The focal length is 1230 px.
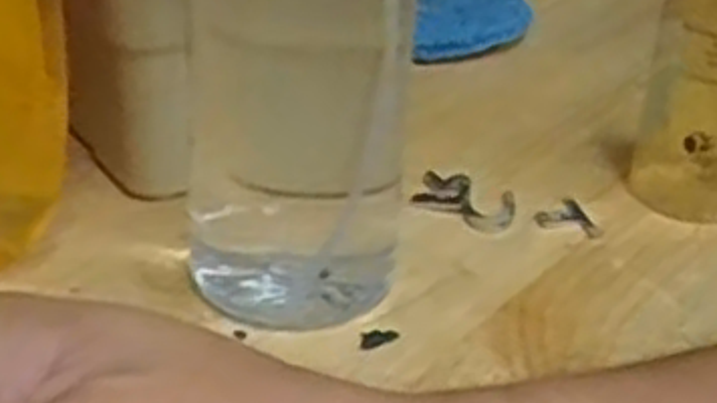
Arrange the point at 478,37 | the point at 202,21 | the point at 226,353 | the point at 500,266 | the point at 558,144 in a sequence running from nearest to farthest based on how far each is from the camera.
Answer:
1. the point at 226,353
2. the point at 202,21
3. the point at 500,266
4. the point at 558,144
5. the point at 478,37

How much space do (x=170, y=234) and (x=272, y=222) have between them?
0.040 m

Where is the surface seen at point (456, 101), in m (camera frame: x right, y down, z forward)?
(0.043, -0.044, 0.547)

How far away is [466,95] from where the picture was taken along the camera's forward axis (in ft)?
1.815

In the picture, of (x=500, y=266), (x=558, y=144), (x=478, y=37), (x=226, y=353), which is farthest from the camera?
(x=478, y=37)

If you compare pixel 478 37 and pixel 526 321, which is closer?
pixel 526 321

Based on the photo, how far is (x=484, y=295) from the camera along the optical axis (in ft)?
1.343

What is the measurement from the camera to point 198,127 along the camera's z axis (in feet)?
1.282

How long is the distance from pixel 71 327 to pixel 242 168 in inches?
7.54

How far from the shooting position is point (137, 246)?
0.424 metres

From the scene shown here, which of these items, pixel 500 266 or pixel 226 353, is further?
pixel 500 266

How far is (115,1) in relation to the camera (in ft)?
1.345

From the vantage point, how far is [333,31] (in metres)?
0.370

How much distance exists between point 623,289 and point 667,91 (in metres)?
0.102

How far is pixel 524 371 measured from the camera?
37.5 cm

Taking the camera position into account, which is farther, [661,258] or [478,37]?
[478,37]

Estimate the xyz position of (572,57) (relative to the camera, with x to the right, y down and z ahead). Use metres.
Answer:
(0.104, -0.070, 0.592)

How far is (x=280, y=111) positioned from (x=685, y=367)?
6.61 inches

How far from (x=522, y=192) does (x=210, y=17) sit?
0.508 feet

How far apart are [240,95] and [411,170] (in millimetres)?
116

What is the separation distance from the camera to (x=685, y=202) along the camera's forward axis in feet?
1.548

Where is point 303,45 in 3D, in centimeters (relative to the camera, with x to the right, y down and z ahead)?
(-1.6, -4.7, 37.4)

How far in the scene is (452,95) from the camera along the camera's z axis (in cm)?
54.8
